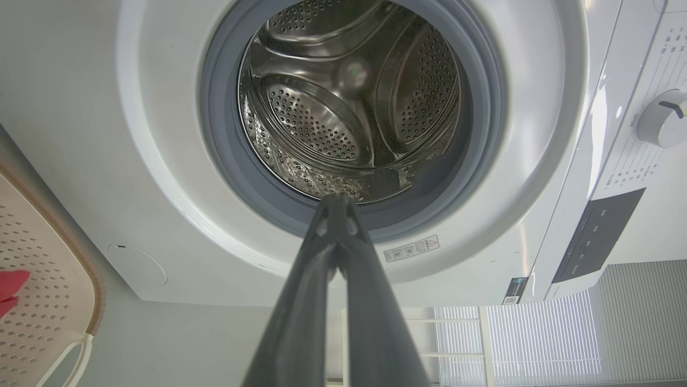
Relative to pixel 198,124, how far back does pixel 256,164 sit, in cm? Roughly is fine. Don't use digits. Nine centimetres
Relative to pixel 541,207, how far back does pixel 334,179 sit, in cm? Roughly is fine. Don't use digits. Forty-one centimetres
how far apart pixel 256,164 and pixel 334,179
Give it in cm. Roughly is fine. Don't use digits. Thirty-four centimetres
How far from the camera would you say pixel 265,80 is, in cm? Roughly is fine. Don't use digits. Sixty-six centimetres
